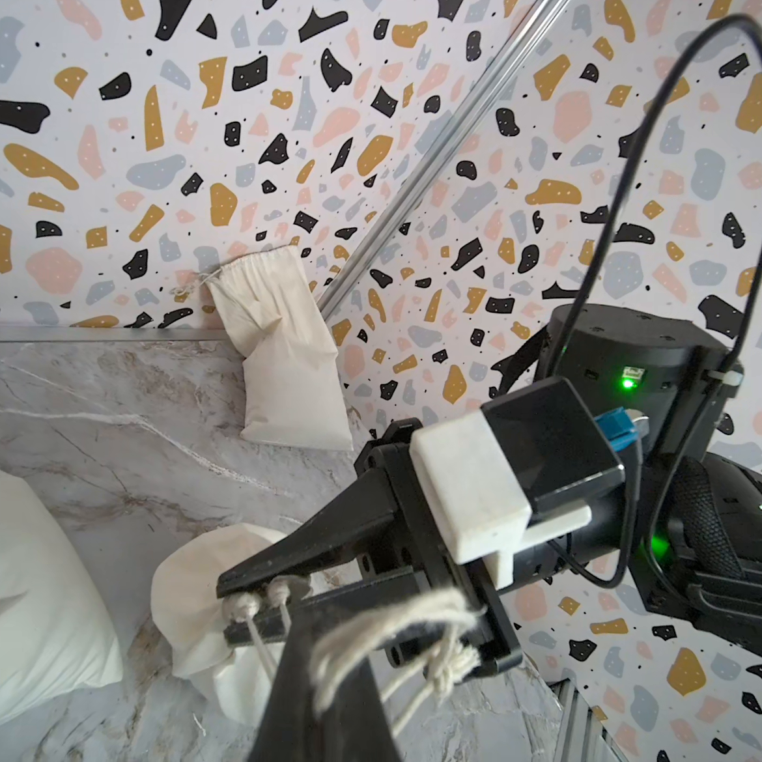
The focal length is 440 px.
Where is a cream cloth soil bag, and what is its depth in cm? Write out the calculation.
Position in the image: (275, 326)
Endpoints: (256, 253), (302, 447)
Apparent size = √((302 - 256)² + (447 - 253)²) = 199 px
True size ≈ 27.6 cm
Depth = focal length × true size / apparent size = 440 × 27.6 / 199 = 61.0 cm
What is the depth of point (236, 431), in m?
0.584
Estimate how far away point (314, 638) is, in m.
0.081
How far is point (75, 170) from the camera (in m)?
0.420
